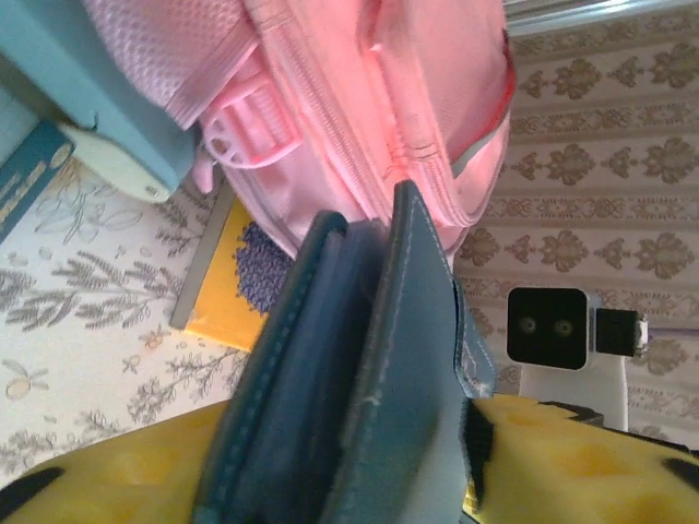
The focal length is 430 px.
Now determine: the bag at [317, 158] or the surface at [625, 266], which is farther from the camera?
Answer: the surface at [625, 266]
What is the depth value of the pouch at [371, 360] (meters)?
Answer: 0.077 meters
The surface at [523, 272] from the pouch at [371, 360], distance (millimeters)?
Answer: 696 millimeters
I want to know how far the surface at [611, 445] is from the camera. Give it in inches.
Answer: 2.7 inches
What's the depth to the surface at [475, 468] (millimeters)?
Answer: 87 millimeters
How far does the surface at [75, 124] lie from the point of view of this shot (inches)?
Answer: 6.8 inches
